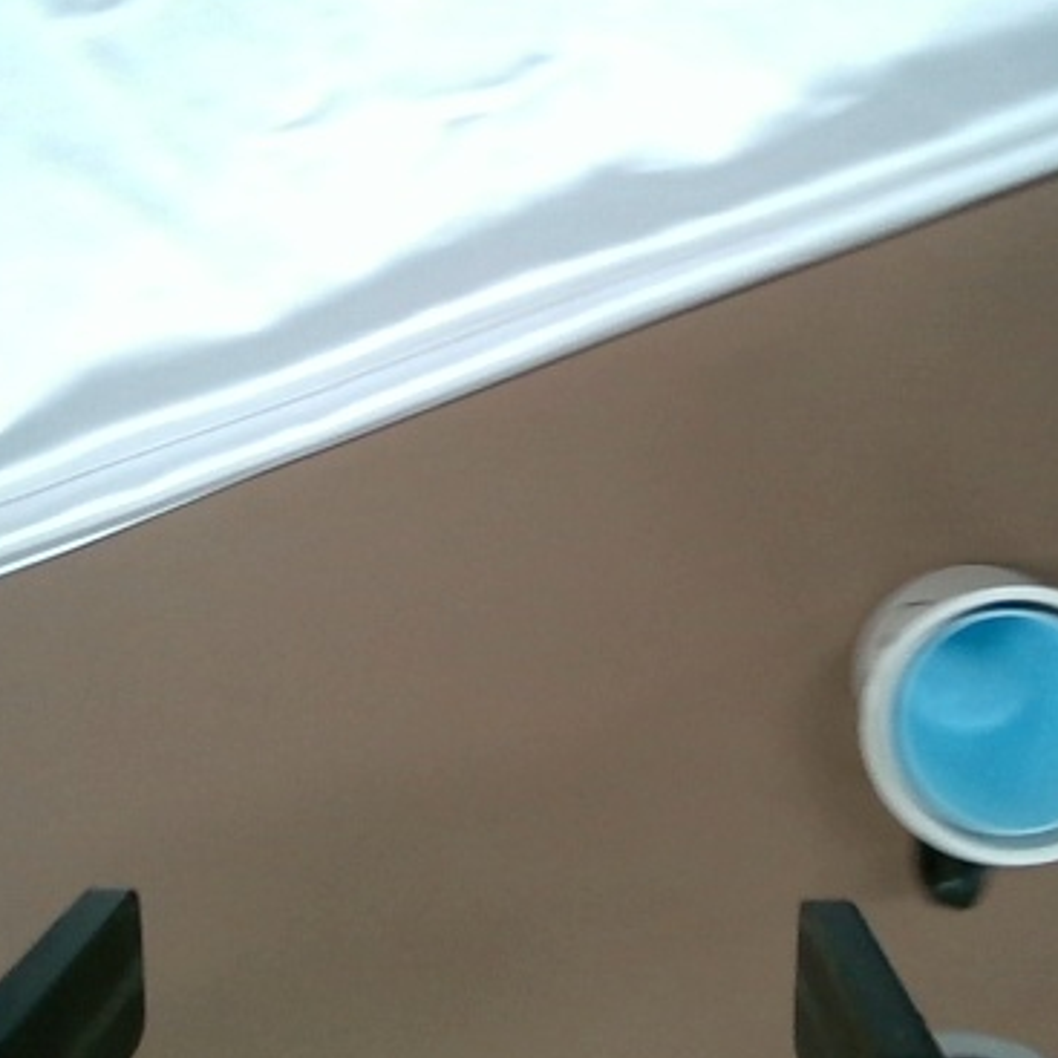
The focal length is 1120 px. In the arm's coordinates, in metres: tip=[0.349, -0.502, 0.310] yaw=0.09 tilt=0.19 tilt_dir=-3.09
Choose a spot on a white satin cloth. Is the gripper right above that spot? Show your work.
White satin cloth: pixel (108, 168)
Spot straight below the gripper: (659, 614)
Gap right in the picture ≈ -0.241 m
Gap up in the picture ≈ 0.198 m
Picture right, in the arm's axes = (cos(yaw), sin(yaw)) = (cos(0.09), sin(0.09)) = (0.996, 0.090)
Picture up, in the arm's axes = (-sin(yaw), cos(yaw)) = (-0.090, 0.996)
Move = gap right · picture right + gap up · picture up = -0.241 · (0.996, 0.090) + 0.198 · (-0.090, 0.996) = (-0.258, 0.176) m
Target = tip + move = (0.349, -0.502) + (-0.258, 0.176) = (0.091, -0.326) m
Distance to move = √((-0.258)² + 0.176²) = 0.312 m
Lined up (within 0.02 m)? 0.312 ≥ 0.02, so no
